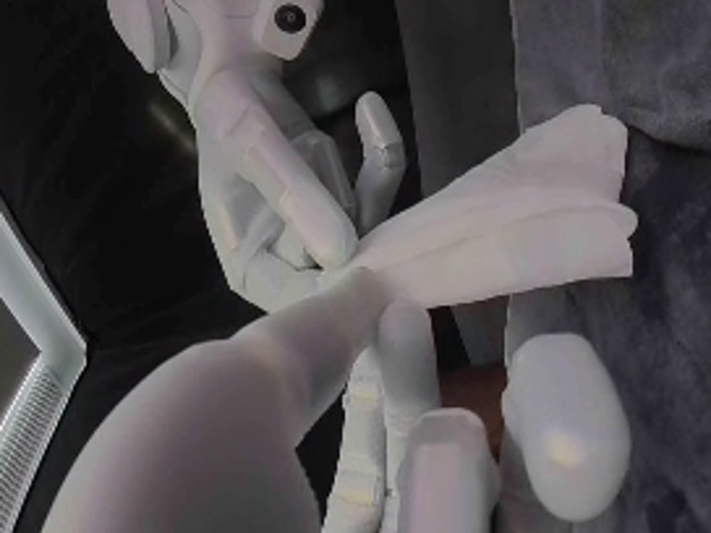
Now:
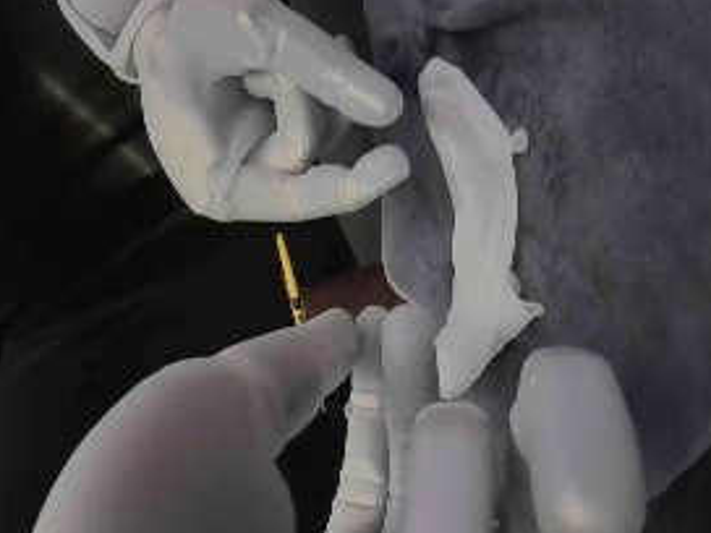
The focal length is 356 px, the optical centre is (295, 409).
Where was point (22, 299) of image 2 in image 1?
[116, 314]
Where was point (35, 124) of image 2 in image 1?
[141, 151]
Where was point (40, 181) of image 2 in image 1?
[142, 207]
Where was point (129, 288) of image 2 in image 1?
[220, 325]
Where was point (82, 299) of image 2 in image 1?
[173, 326]
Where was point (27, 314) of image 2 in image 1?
[119, 329]
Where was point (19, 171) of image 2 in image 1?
[123, 193]
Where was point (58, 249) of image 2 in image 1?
[155, 274]
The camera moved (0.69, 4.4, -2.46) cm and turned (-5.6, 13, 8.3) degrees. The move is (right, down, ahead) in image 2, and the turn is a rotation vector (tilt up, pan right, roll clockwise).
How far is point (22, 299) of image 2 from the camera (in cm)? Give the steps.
Match in image 1: (116, 314)
Lens distortion: too large to triangulate
Estimated depth ≈ 121.9 cm
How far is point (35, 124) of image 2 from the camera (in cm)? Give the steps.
Match in image 1: (141, 151)
Lens distortion: too large to triangulate
Estimated depth ≈ 77.6 cm
